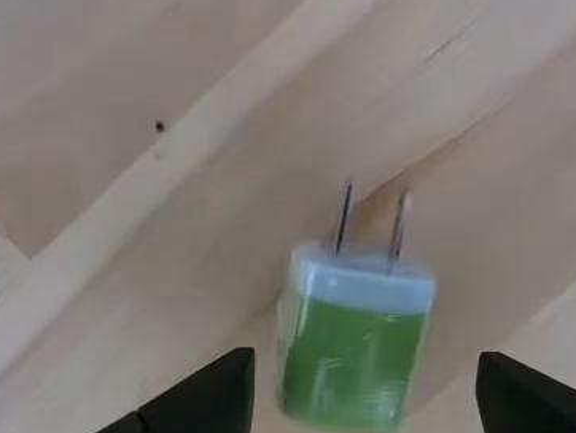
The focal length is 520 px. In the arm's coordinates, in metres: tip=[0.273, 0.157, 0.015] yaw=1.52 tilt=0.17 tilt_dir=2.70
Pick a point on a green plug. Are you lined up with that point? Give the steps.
Green plug: pixel (357, 344)
Where the gripper would land: (364, 372)
Offset right in the image ~ -0.001 m
Offset up in the image ~ 0.007 m
Image right, in the arm's axes = (cos(yaw), sin(yaw)) = (cos(1.52), sin(1.52)) = (0.051, 0.999)
Image up, in the arm's axes = (-sin(yaw), cos(yaw)) = (-0.999, 0.051)
Move = offset right * image right + offset up * image up = -0.001 * (0.051, 0.999) + 0.007 * (-0.999, 0.051) = (-0.007, -0.001) m
New position = tip + move = (0.273, 0.157) + (-0.007, -0.001) = (0.266, 0.156) m
Length of the move = sqrt((-0.007)**2 + (-0.001)**2) = 0.007 m
Lined up (within 0.02 m)? 0.007 < 0.02, so yes
